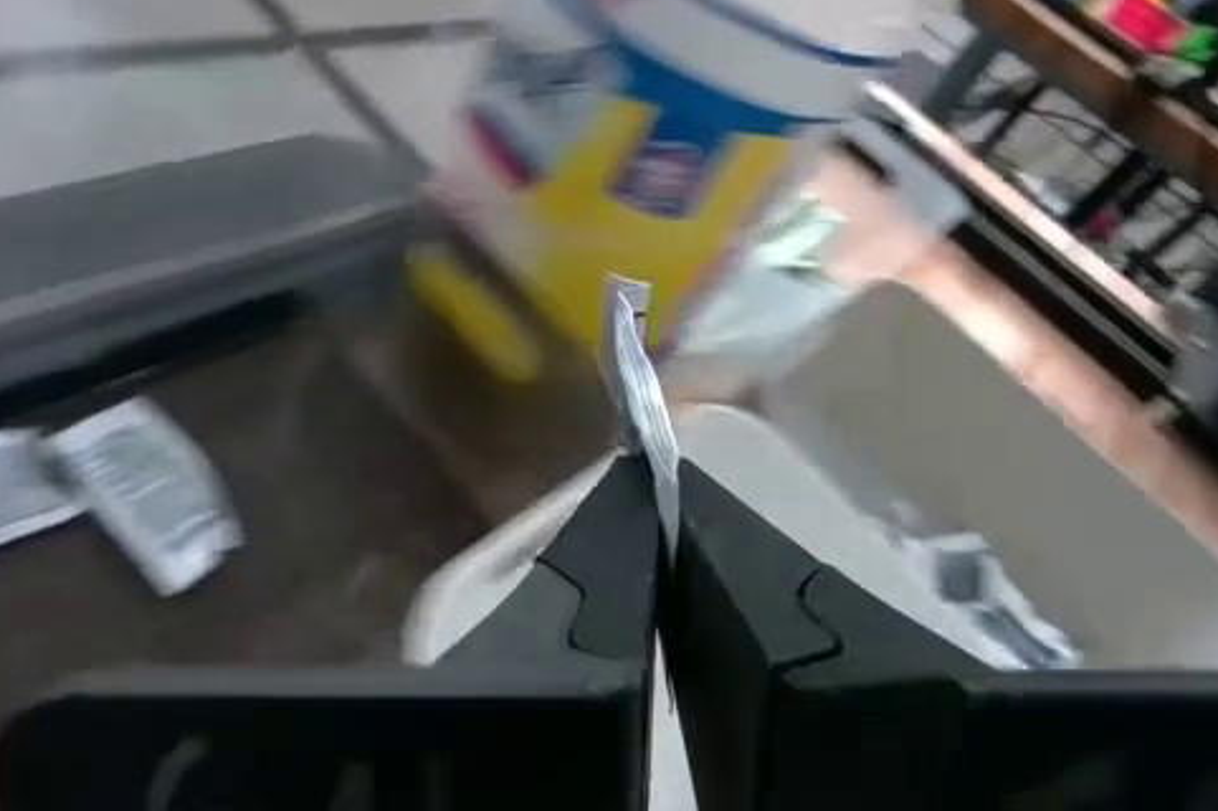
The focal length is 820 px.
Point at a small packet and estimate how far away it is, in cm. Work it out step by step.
Location: (140, 470)
Opposite edges: (101, 525), (200, 455)
Span in pixels = √((200 − 101)² + (525 − 455)²) = 121 px
Real span ≈ 3.3 cm
Distance = focal length × real span ÷ span in pixels = 820 × 3.3 ÷ 121 = 22.4 cm
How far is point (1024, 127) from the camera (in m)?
2.486
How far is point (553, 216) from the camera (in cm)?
23.2
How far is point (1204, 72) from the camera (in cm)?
138.4
